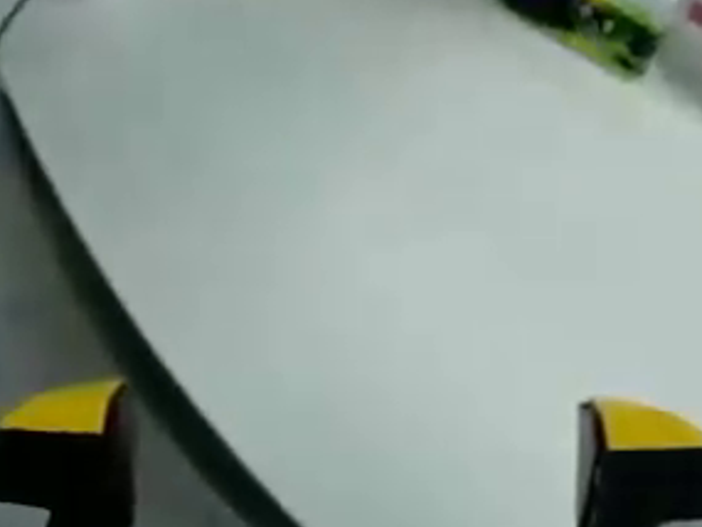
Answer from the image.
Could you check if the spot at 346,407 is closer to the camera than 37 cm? Yes.
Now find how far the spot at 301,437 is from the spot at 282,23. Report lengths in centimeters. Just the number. 24.3
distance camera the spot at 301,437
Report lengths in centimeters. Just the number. 18.3
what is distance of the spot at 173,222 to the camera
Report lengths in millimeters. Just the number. 224
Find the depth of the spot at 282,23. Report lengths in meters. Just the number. 0.298
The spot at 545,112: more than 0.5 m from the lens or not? No.
